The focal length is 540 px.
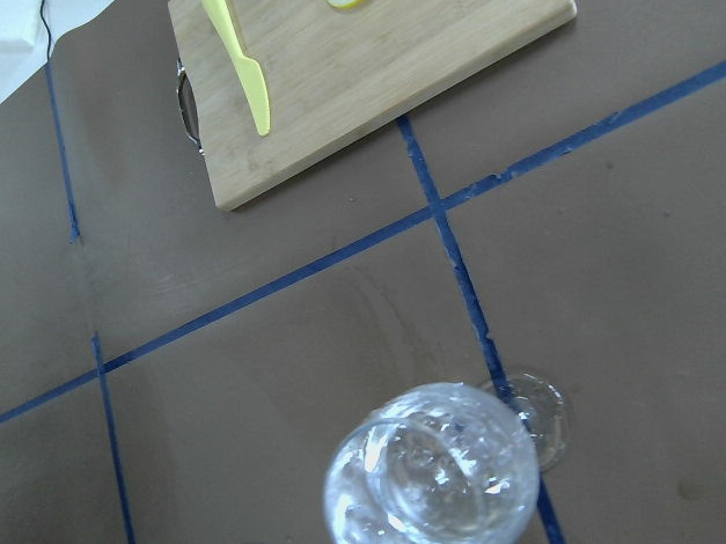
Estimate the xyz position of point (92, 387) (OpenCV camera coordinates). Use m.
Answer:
(-0.293, 0.125, 0.578)

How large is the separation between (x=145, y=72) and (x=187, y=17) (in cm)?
8.6

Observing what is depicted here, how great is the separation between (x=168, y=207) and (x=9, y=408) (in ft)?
1.11

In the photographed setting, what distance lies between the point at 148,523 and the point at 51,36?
757mm

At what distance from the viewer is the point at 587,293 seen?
356mm

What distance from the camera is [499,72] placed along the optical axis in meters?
0.40

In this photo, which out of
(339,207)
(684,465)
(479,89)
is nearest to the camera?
(684,465)

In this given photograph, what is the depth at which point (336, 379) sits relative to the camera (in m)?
0.44

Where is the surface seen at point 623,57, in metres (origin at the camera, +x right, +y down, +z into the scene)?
(0.174, -0.144, 0.358)

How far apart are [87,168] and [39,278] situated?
146mm

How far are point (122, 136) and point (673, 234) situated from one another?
54.2cm

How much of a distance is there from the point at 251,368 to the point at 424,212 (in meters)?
0.21

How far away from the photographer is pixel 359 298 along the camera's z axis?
43.6 centimetres

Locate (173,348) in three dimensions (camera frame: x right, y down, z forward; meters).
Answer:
(-0.187, 0.076, 0.527)

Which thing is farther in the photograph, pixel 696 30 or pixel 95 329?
pixel 95 329

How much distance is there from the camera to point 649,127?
347 mm

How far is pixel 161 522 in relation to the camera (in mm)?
514

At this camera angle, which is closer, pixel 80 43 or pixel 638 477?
pixel 638 477

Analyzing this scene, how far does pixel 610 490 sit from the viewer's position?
339mm

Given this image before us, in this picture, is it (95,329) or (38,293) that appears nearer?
(95,329)

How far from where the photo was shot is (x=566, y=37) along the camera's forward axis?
37.7 cm

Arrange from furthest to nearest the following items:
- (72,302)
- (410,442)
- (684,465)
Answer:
(72,302) → (684,465) → (410,442)

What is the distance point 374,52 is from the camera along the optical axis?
1.410 feet
